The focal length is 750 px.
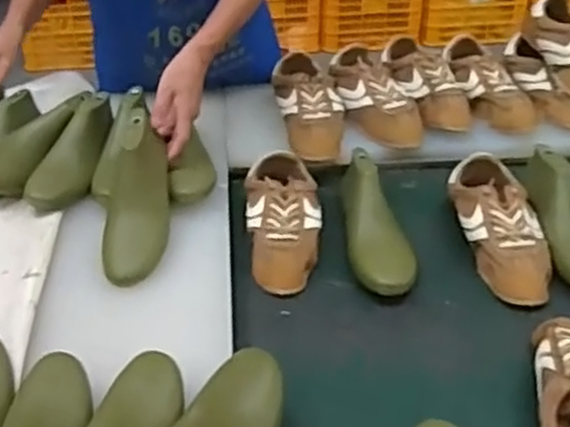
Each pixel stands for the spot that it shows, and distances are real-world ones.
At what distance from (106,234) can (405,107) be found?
53.5 cm

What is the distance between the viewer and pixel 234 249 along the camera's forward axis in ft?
3.360

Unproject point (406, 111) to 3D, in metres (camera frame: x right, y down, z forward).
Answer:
(0.185, -0.162, 1.229)

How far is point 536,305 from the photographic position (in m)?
0.972

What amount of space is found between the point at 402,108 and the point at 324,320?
432 millimetres

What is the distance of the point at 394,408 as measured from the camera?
0.854m

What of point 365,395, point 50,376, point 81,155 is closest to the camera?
point 50,376

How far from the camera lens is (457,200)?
1101mm

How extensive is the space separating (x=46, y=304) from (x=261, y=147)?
0.471m

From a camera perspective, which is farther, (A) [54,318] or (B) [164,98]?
(B) [164,98]

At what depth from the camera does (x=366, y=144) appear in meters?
1.204

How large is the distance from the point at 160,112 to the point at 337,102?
1.043 ft

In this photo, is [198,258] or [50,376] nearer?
[50,376]

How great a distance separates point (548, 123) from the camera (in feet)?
4.109

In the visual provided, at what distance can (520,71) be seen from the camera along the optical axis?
1341mm

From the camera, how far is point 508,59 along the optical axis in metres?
1.362

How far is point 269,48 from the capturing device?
1358 mm

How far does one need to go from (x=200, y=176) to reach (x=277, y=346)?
0.956ft

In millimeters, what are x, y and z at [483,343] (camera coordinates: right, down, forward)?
(224, 150, 933)

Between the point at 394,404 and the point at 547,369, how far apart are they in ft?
0.517

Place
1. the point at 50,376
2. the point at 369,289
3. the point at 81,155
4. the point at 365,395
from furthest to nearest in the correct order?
1. the point at 81,155
2. the point at 369,289
3. the point at 365,395
4. the point at 50,376

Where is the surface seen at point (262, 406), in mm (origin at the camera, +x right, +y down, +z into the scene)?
(-26, 189, 748)

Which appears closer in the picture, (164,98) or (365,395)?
(365,395)
